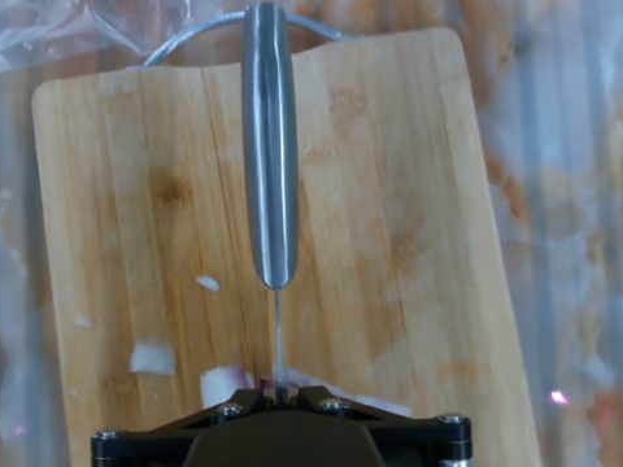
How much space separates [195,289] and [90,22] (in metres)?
0.163

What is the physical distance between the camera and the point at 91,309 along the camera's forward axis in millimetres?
301

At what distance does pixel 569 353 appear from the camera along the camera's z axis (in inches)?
12.98

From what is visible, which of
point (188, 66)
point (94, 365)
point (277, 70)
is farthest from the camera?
point (188, 66)

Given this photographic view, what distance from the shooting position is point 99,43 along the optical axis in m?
0.327

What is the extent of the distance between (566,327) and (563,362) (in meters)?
0.019

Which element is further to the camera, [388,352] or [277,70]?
[388,352]

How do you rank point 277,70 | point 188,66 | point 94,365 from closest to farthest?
point 277,70
point 94,365
point 188,66

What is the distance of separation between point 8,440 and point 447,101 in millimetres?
299

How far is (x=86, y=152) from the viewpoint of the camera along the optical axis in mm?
309

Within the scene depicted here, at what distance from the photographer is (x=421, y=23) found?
0.344 m

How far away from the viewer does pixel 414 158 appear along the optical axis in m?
0.318

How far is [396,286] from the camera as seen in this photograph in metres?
0.310

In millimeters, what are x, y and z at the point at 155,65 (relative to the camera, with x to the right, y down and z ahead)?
(-87, -94, 326)

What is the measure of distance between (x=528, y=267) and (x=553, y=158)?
0.064 metres

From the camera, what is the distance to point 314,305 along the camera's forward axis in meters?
0.307

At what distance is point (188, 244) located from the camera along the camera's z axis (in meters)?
0.307

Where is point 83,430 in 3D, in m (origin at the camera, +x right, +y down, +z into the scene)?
(-0.116, 0.100, 0.294)

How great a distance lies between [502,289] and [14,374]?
26.6cm

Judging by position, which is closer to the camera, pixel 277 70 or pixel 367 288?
pixel 277 70

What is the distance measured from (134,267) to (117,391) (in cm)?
6.4

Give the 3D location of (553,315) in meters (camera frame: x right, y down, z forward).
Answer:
(0.134, 0.046, 0.331)

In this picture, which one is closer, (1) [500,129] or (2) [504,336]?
(2) [504,336]
